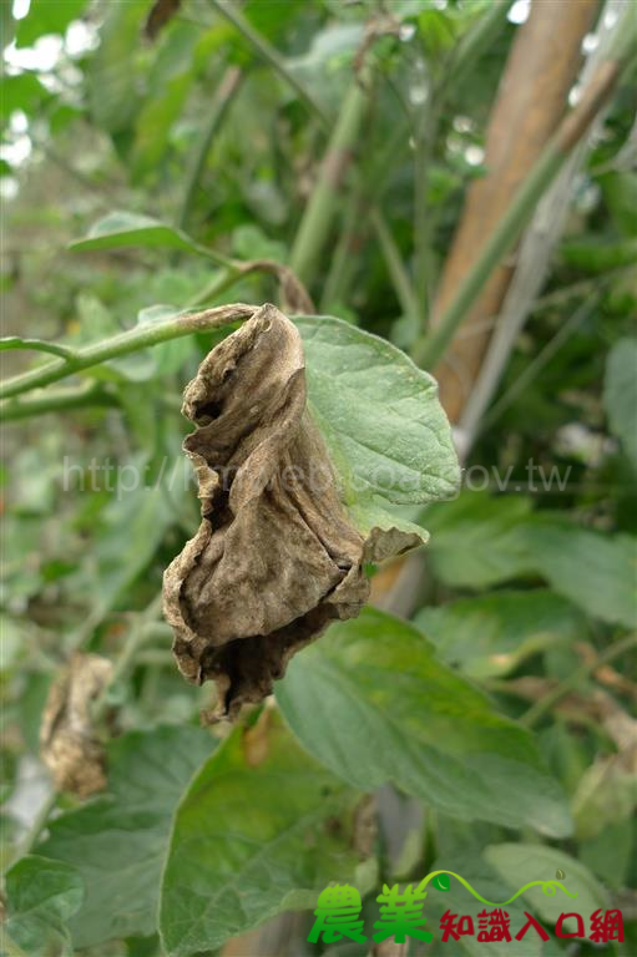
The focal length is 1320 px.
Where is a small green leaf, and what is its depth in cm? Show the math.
Pixel: (415, 725)
Edges: (298, 656), (570, 823)
Apparent size = sqrt((570 - 298)^2 + (823 - 656)^2) = 319 px
True size: about 6.2 cm
Distance = focal length * true size / apparent size = 1320 * 6.2 / 319 = 25.7 cm
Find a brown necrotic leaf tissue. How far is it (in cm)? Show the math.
Pixel: (257, 518)
Edges: (253, 698), (264, 305)
Apparent size = sqrt((264 - 253)^2 + (698 - 305)^2) = 393 px
True size: about 5.8 cm
Distance = focal length * true size / apparent size = 1320 * 5.8 / 393 = 19.5 cm
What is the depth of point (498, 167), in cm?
32.3
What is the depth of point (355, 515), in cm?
19.9
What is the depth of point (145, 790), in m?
0.273
